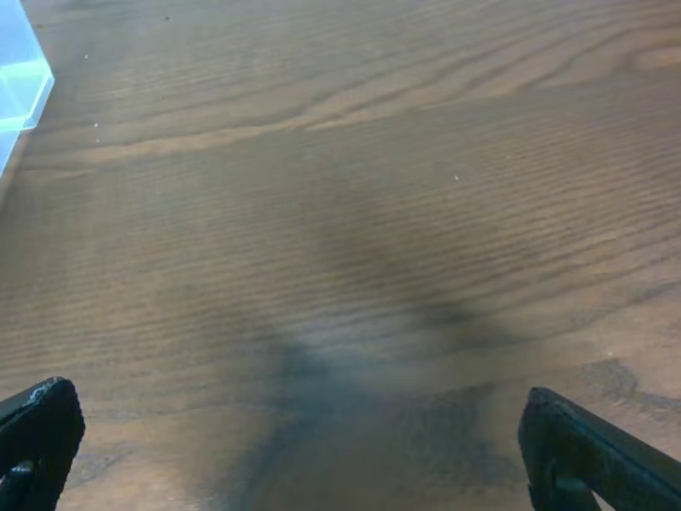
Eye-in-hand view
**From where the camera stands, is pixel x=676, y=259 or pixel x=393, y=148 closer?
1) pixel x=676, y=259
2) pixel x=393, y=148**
1)

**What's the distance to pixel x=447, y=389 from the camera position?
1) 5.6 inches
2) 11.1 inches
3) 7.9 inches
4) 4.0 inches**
3)

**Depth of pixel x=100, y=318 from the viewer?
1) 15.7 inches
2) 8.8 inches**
2)

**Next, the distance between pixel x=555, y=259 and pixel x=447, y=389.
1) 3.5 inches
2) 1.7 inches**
1)

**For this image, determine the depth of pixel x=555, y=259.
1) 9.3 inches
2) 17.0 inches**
1)

